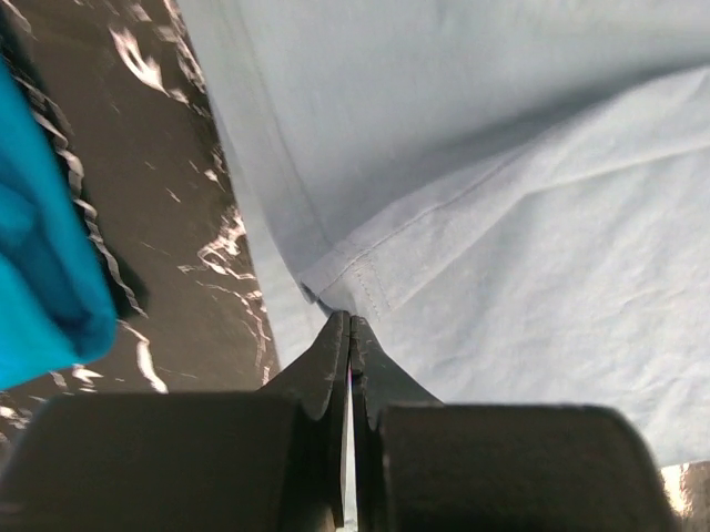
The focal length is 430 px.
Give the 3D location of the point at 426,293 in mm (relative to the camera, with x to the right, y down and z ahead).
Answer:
(38, 13, 238)

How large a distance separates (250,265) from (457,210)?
11.2 centimetres

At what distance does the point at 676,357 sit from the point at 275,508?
304mm

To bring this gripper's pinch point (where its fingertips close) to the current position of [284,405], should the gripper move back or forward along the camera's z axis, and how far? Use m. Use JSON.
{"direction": "back", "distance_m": 0.113}

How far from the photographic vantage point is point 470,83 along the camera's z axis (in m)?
0.204

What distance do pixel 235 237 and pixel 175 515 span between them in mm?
206

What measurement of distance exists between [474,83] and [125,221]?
0.611 feet

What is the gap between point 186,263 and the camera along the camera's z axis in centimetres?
22.9

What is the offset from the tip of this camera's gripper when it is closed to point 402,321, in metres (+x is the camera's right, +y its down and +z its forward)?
(0.028, 0.010, 0.095)

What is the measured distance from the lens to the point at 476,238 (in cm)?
22.8

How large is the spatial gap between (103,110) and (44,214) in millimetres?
58

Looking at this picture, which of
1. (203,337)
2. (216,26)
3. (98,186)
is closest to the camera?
(216,26)

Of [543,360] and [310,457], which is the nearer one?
[310,457]

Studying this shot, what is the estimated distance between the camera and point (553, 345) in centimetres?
25.2

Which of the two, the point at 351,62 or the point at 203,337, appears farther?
the point at 203,337

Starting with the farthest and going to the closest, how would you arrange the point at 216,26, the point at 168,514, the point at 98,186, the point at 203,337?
1. the point at 203,337
2. the point at 98,186
3. the point at 216,26
4. the point at 168,514

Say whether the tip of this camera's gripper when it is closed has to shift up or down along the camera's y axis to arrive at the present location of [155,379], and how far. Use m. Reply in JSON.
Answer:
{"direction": "down", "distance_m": 0.045}

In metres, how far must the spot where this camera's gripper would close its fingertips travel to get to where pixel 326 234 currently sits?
0.084

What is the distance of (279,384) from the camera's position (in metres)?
0.087

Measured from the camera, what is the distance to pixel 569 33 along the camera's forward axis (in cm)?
19.8

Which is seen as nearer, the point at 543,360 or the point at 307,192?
the point at 307,192

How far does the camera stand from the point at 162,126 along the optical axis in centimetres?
20.6

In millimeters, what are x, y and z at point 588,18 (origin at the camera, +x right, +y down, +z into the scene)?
(107, -116, 196)

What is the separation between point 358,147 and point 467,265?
0.085 metres

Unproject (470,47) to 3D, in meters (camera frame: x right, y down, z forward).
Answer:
(0.053, -0.103, 0.199)

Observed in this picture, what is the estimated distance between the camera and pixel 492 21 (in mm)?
195

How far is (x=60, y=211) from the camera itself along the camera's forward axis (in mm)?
207
